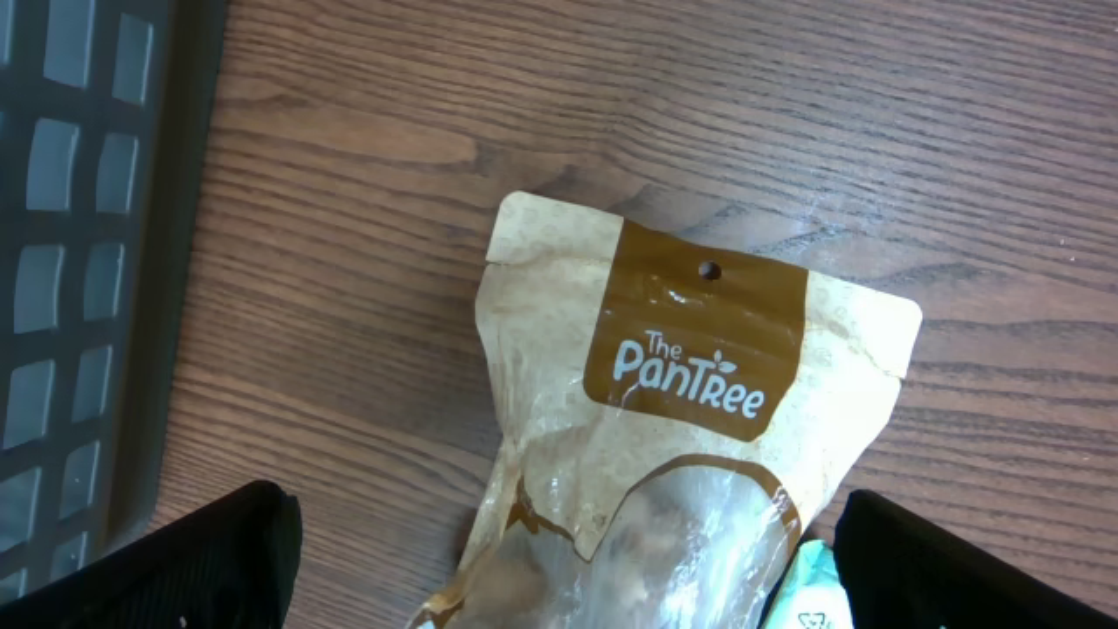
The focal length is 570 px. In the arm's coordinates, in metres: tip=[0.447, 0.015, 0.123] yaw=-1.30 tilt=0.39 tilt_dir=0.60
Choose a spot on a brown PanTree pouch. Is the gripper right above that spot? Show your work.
Brown PanTree pouch: pixel (696, 364)
Going straight down, the gripper lands at: (595, 398)
Gap right in the picture ≈ 0.032 m
Gap up in the picture ≈ 0.011 m
Picture right, in the arm's axes = (cos(yaw), sin(yaw)) = (cos(-1.30), sin(-1.30)) = (0.267, -0.964)
Picture up, in the arm's axes = (-sin(yaw), cos(yaw)) = (0.964, 0.267)
Move = gap right · picture right + gap up · picture up = 0.032 · (0.267, -0.964) + 0.011 · (0.964, 0.267) = (0.019, -0.028) m
Target = tip + move = (0.447, 0.015) + (0.019, -0.028) = (0.466, -0.013) m
Length of the move = √(0.019² + (-0.028)²) = 0.034 m
Lined up (within 0.02 m)? 0.034 ≥ 0.02, so no
